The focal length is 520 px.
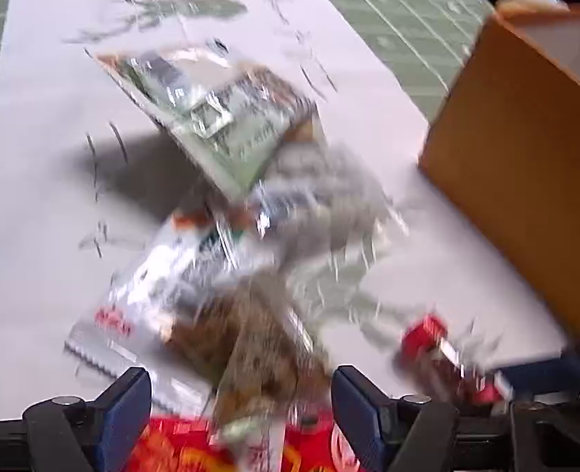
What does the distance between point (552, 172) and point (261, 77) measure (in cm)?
16.3

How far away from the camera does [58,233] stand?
0.780ft

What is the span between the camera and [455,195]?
1.029 ft

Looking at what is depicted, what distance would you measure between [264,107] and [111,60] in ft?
0.269

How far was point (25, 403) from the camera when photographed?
0.182 metres

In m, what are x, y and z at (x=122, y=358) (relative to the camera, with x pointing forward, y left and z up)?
(0.203, 0.069, -0.051)

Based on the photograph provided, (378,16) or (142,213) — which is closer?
(142,213)

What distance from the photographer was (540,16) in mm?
285

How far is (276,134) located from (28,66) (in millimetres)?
200

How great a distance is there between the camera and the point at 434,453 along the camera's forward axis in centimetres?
8.0

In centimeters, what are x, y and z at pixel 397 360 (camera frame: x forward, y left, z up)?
(23.7, -5.2, -5.8)

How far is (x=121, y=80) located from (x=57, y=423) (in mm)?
189

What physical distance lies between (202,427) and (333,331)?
8.1cm

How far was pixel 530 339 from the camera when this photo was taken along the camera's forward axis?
265 mm

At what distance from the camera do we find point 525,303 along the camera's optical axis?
0.280 metres

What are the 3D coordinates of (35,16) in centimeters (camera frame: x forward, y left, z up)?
(35.9, 20.3, 18.3)

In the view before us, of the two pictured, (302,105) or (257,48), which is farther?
(257,48)

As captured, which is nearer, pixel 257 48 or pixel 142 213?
pixel 142 213

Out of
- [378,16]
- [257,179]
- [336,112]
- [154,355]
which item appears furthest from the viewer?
[378,16]

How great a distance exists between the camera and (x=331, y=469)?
18.7 cm

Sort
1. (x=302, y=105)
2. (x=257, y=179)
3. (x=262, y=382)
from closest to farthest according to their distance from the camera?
(x=262, y=382), (x=257, y=179), (x=302, y=105)

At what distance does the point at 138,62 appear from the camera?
24.0 cm
